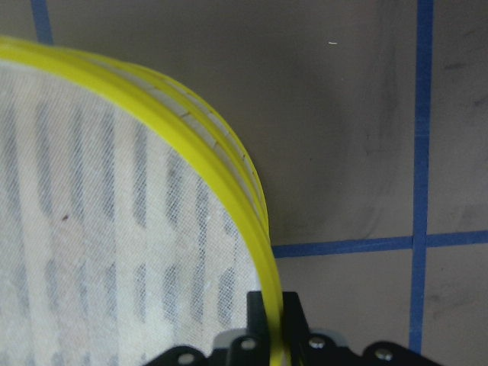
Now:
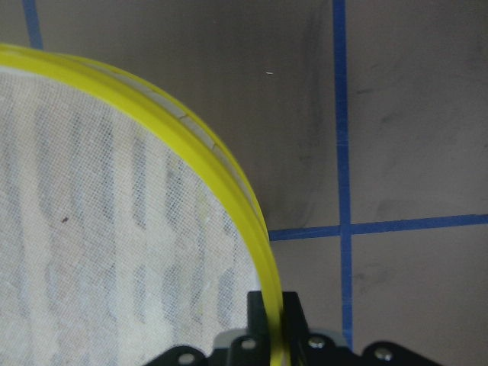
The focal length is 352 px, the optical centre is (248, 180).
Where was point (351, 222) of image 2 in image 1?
[428, 232]
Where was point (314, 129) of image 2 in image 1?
[387, 115]
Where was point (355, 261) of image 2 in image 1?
[429, 280]
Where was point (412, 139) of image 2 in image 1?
out of view
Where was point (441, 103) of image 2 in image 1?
out of view
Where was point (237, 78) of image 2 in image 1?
[291, 49]
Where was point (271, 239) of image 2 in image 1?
[327, 252]
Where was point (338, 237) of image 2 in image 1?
[411, 250]
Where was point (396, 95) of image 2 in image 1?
out of view
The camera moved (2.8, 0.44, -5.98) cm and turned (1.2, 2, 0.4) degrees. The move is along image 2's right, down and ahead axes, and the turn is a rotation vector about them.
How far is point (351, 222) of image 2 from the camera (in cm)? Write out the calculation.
In image 1: (428, 232)
Lens distortion: small
Without the rotation = (428, 232) rotated by (-1.2, -2, -0.4) degrees = (414, 237)
Shift in x = 414 − 351 = 63 px
Pixels from centre = 414 − 248 = 166 px
Depth = (focal length × move right − pixels from centre × move ahead) / shift = (352 × 2.8 − 166 × (-5.98)) / 63 = (985.6 − (-992.68)) / 63 = 1978.28 / 63 = 31.4 cm
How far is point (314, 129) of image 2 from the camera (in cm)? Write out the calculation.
In image 1: (387, 115)
Lens distortion: small
Without the rotation = (387, 115) rotated by (-1.2, -2, -0.4) degrees = (372, 122)
Shift in x = 372 − 314 = 58 px
Pixels from centre = 372 − 248 = 124 px
Depth = (focal length × move right − pixels from centre × move ahead) / shift = (352 × 2.8 − 124 × (-5.98)) / 58 = (985.6 − (-741.52)) / 58 = 1727.12 / 58 = 29.8 cm
